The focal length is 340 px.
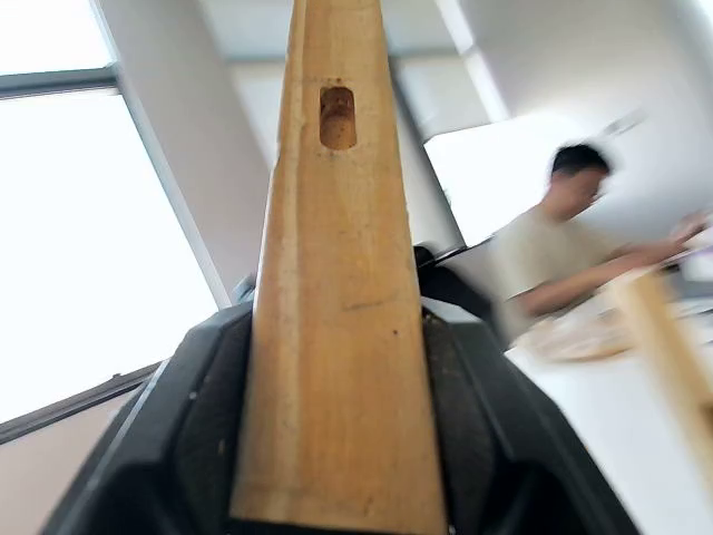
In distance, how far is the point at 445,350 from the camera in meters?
0.07

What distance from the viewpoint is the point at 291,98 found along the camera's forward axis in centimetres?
9.9

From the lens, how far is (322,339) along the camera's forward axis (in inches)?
2.90

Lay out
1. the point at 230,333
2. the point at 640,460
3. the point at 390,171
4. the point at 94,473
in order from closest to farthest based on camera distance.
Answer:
the point at 94,473 → the point at 230,333 → the point at 390,171 → the point at 640,460

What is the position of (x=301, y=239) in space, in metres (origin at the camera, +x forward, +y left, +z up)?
(0.083, 0.012, 0.012)

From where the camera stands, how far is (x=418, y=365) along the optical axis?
0.239 ft

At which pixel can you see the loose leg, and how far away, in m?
[333,223], 0.084 m

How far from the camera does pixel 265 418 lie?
0.227 ft

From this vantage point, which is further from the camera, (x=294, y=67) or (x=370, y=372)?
(x=294, y=67)

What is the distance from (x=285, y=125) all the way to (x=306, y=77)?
18 mm

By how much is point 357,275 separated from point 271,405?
3.4cm

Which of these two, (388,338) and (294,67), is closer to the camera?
(388,338)

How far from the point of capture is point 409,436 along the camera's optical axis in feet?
0.22

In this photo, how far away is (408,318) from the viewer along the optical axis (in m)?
0.08

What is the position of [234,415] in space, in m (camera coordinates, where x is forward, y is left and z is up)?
(0.069, 0.023, -0.026)

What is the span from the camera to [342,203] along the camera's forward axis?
8.7 centimetres

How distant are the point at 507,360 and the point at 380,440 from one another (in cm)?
2.9

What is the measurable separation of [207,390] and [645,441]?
0.50m
